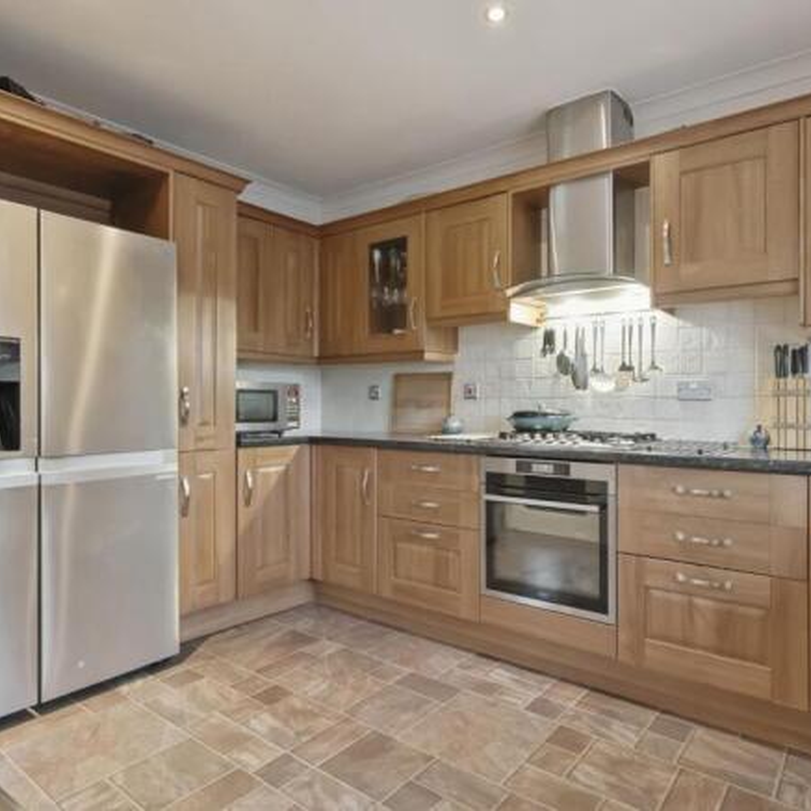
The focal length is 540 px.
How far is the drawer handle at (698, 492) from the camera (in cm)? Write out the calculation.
Edge pixels: (671, 489), (731, 495)
True span ≈ 20.4 cm
Apparent span = √((731 − 671)² + (495 − 489)²) = 60 px
Depth = focal length × true span / apparent span = 540 × 20.4 / 60 = 183.6 cm
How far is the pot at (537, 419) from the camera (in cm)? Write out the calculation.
Edge pixels: (508, 419), (575, 419)
True span ≈ 31.6 cm
Apparent span = 575 − 508 = 67 px
Depth = focal length × true span / apparent span = 540 × 31.6 / 67 = 254.7 cm
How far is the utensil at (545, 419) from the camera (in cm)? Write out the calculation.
Edge pixels: (508, 419), (575, 419)
True span ≈ 31.8 cm
Apparent span = 575 − 508 = 67 px
Depth = focal length × true span / apparent span = 540 × 31.8 / 67 = 256.3 cm
